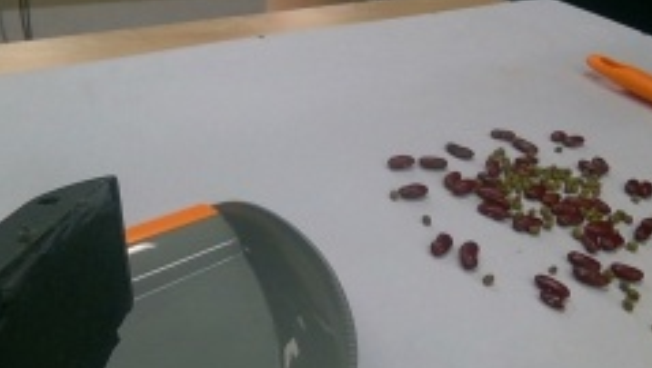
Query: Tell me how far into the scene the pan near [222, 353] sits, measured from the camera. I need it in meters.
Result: roughly 0.208 meters
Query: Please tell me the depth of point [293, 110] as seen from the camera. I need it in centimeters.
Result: roughly 37.7 centimeters
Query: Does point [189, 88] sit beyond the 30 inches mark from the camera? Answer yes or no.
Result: no
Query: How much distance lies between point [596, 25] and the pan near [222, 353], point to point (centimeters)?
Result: roughly 57.1 centimeters
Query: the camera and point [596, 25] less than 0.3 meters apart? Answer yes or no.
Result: no
